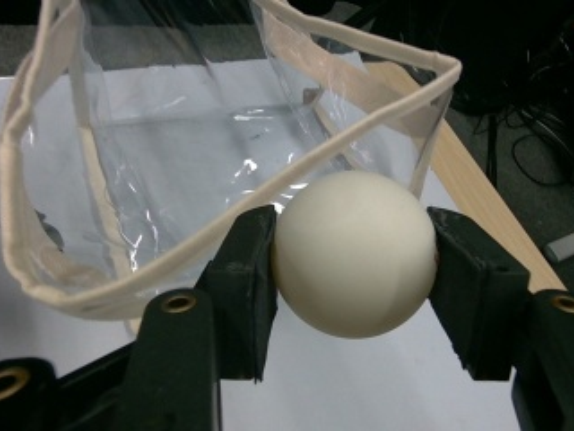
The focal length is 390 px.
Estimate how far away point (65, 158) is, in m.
0.337
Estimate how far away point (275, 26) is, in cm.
29.8
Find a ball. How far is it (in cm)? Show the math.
Position in the image: (354, 250)
Endpoints: (273, 254), (434, 254)
Apparent size = 434 - 273 = 161 px
True size ≈ 3.6 cm
Distance = focal length * true size / apparent size = 390 * 3.6 / 161 = 8.7 cm
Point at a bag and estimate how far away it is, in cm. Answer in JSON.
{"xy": [149, 148], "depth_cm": 36.6}
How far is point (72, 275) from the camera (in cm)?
17.1
